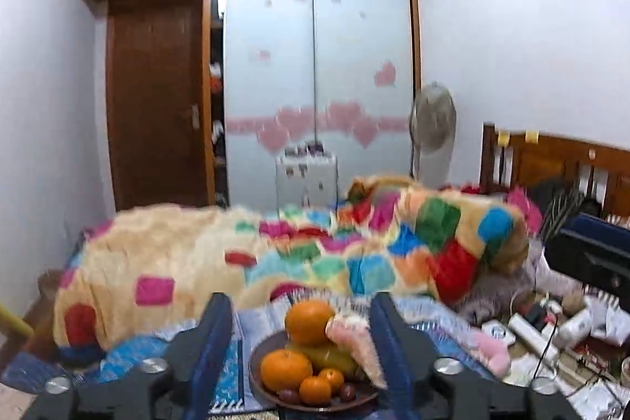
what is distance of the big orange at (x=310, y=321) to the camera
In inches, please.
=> 15.9 inches
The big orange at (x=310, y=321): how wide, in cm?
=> 5.3 centimetres
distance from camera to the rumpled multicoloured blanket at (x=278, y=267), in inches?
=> 30.3 inches
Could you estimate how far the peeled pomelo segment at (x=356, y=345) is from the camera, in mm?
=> 379 millimetres
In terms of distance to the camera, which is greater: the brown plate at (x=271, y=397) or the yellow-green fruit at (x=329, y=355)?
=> the yellow-green fruit
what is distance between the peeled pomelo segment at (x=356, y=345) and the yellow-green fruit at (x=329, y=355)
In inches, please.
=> 1.7 inches
